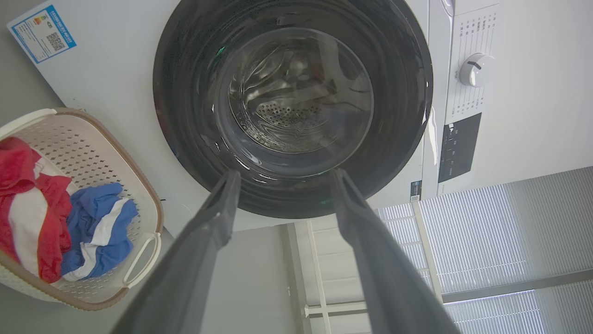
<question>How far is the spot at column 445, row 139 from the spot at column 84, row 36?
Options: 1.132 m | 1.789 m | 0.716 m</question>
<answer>0.716 m</answer>
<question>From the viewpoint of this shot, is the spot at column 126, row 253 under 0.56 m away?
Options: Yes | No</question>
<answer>Yes</answer>
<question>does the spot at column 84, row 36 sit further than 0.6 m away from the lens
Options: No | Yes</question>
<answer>No</answer>
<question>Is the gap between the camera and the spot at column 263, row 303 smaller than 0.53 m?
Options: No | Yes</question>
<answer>No</answer>
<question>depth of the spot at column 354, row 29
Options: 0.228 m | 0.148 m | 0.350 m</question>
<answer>0.350 m</answer>
